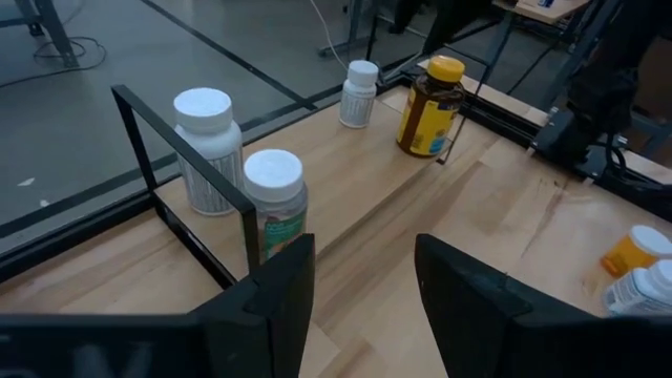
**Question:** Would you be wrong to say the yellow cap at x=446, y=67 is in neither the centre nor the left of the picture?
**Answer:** No

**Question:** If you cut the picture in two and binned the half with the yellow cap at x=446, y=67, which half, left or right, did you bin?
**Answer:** Right

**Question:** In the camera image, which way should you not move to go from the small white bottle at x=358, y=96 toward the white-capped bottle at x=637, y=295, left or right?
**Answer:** Left

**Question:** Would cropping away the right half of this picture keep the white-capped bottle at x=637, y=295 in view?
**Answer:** No

